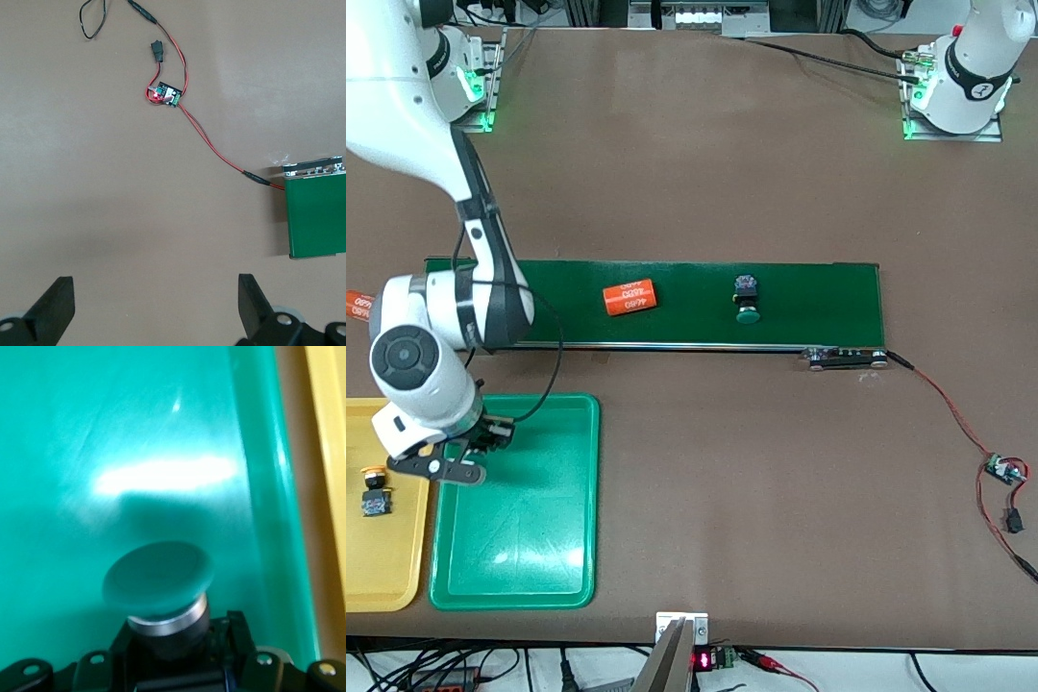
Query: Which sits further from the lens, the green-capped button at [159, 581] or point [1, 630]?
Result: Point [1, 630] is the more distant one.
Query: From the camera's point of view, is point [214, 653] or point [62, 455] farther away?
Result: Point [62, 455] is deeper.
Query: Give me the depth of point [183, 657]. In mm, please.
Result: Roughly 126 millimetres from the viewpoint.
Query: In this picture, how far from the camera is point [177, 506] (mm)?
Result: It's about 208 millimetres away.
